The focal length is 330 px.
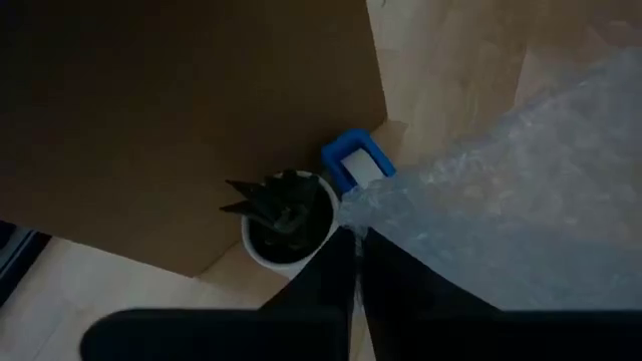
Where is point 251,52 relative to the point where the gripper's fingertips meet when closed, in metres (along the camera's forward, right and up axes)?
(0.081, -0.053, 0.096)

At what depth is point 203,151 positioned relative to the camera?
0.22 metres

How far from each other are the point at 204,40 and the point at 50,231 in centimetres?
14.4

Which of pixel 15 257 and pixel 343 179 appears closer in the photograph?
pixel 343 179

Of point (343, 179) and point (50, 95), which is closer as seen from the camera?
point (50, 95)

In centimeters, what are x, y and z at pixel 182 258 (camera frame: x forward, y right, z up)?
(28.6, -12.5, -6.6)

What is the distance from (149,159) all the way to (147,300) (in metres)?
0.20

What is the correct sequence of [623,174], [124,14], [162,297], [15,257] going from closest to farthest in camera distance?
[124,14]
[623,174]
[162,297]
[15,257]

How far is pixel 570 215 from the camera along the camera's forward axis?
0.25m

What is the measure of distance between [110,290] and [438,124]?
0.39 m

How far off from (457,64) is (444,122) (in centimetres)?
7.6

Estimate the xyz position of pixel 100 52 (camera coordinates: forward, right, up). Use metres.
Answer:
(0.144, -0.100, 0.059)

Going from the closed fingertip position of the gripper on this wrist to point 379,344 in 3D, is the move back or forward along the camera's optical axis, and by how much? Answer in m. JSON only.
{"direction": "back", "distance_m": 0.030}

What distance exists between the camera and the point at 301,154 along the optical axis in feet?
0.94

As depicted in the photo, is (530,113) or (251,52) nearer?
(251,52)

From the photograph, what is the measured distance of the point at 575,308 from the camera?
218mm

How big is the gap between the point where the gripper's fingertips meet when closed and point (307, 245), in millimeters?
115

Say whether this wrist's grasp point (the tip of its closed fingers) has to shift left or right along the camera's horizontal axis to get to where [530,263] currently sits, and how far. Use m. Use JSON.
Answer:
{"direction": "right", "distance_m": 0.145}

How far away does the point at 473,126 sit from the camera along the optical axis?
30.3cm

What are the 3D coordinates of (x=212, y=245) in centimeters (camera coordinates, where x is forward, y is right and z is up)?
(29.8, -10.2, -5.7)

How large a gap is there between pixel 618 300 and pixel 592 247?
0.120 ft

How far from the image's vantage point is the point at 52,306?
36.5 centimetres

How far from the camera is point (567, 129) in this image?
273 millimetres

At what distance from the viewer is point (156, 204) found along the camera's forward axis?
0.22m

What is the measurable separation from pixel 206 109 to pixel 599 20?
0.38m

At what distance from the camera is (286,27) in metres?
0.20

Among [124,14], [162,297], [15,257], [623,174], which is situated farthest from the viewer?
[15,257]
